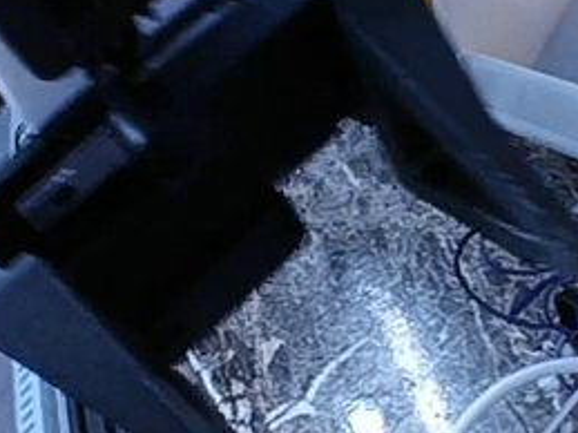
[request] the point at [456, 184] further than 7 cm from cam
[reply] Yes.
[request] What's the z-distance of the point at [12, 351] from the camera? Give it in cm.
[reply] Approximately 13.8 cm.
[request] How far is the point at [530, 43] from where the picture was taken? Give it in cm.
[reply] Approximately 31.8 cm.
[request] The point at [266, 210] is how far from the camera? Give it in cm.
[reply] Approximately 18.7 cm.
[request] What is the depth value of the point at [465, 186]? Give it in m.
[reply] Approximately 0.159 m.
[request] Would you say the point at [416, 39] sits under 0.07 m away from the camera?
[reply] No.
